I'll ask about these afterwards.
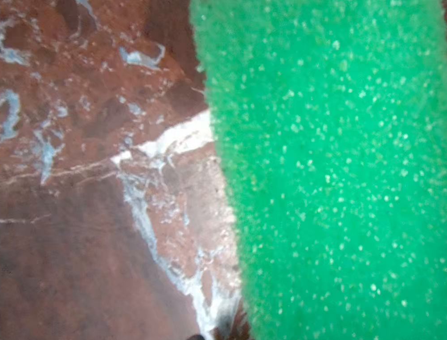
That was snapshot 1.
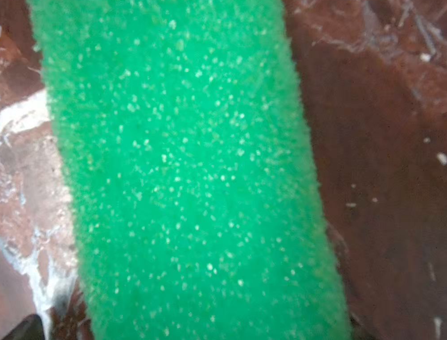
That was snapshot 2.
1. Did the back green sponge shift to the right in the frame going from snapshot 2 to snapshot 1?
Yes.
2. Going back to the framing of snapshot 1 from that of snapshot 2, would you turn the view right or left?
Left.
